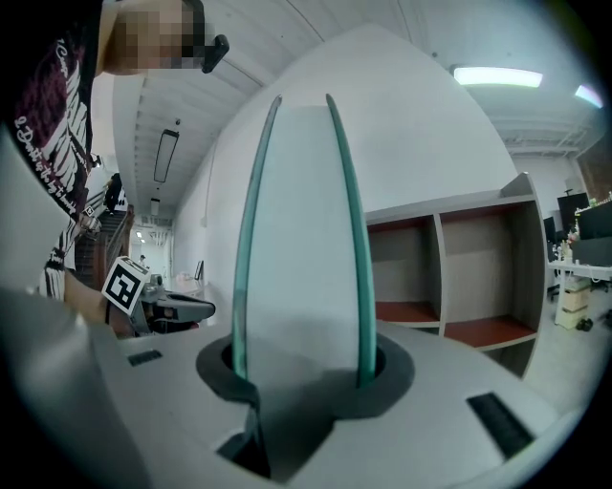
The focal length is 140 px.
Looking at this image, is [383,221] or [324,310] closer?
[324,310]

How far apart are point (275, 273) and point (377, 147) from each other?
0.53 metres

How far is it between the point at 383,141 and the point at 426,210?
314mm

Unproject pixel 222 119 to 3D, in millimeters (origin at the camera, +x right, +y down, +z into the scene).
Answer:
(-1002, -1478, 1275)

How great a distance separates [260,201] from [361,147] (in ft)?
1.69

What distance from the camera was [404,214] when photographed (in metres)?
0.25

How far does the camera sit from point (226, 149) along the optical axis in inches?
46.41

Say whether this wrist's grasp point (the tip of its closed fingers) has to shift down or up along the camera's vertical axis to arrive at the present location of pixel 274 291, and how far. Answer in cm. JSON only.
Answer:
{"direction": "up", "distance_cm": 2.9}

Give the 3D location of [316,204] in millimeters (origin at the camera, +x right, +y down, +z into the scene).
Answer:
(6, -21, 77)

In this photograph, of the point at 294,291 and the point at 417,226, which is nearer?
the point at 294,291

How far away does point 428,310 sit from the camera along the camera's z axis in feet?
0.81

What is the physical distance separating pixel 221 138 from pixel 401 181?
6.365ft

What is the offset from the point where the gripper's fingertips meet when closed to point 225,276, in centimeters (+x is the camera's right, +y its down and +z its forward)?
(-57.0, 19.0, 83.7)

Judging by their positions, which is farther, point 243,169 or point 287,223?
point 243,169

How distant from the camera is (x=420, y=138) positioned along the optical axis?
1.030 feet

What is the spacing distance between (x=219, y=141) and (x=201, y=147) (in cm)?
54.4

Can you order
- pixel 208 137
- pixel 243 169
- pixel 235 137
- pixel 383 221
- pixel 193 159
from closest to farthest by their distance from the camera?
pixel 383 221 → pixel 243 169 → pixel 235 137 → pixel 208 137 → pixel 193 159

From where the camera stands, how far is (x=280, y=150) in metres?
0.09

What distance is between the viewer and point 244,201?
836mm

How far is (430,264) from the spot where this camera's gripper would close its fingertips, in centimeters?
35.8

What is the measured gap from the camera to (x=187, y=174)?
2069mm

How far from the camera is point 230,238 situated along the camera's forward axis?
91.3cm

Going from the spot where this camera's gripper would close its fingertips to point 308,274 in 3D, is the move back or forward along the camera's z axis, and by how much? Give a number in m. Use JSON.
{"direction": "back", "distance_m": 0.037}

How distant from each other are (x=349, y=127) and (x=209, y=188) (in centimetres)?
147.5

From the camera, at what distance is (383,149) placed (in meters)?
0.38

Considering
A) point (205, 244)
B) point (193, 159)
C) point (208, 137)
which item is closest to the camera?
point (205, 244)

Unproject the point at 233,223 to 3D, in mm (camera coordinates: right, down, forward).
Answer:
(-481, -132, 902)
